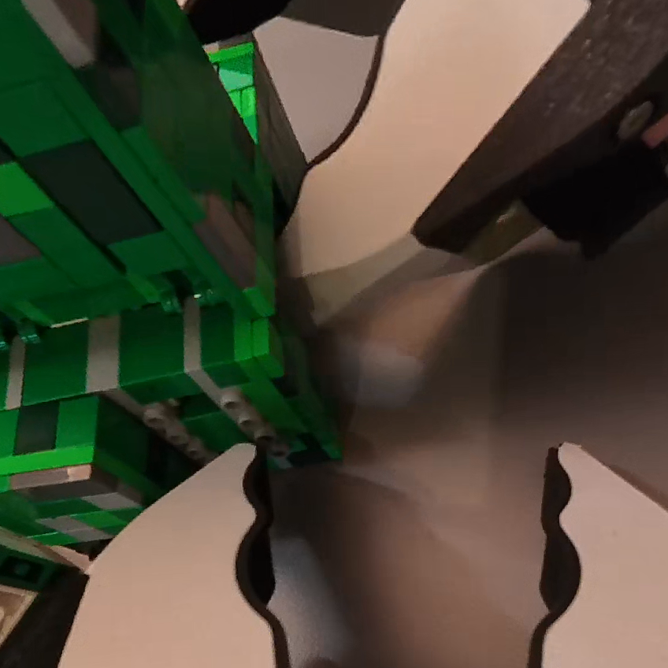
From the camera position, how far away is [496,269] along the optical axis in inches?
6.69

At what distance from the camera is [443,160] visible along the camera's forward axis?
0.366 ft

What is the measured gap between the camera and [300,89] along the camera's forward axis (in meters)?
0.225

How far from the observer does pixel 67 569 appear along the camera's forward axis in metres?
0.150

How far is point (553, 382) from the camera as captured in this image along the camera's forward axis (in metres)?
0.149

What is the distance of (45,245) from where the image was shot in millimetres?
107
